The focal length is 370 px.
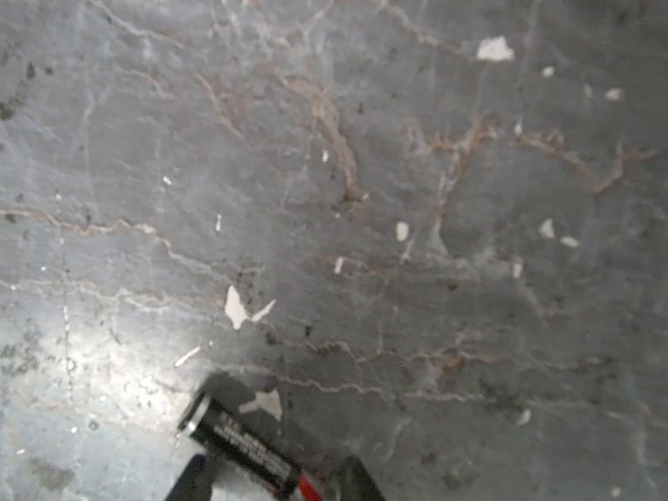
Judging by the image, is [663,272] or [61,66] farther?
[663,272]

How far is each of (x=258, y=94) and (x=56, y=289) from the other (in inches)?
2.60

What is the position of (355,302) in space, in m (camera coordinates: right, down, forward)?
(0.004, 0.012, 0.089)

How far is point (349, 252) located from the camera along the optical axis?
8.7cm

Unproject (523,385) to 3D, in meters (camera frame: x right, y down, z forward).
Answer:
(0.045, 0.031, 0.097)

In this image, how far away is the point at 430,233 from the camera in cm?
8.9

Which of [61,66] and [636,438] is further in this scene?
[636,438]

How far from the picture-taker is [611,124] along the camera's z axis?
0.291 feet

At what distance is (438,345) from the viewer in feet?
0.306

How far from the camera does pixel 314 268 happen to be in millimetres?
87

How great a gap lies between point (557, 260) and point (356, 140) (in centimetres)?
5.2

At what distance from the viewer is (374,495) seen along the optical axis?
7.7cm

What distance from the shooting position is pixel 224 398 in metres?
0.090

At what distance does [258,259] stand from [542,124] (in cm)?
6.7

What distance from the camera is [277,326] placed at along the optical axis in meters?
0.088

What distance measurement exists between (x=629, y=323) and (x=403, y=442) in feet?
0.192

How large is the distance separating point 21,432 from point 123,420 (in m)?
0.030

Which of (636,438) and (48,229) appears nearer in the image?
(48,229)

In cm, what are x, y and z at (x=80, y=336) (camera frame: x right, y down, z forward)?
(-6.4, 2.0, 8.4)

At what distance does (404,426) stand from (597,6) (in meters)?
0.095

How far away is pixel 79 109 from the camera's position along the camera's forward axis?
7.6 centimetres
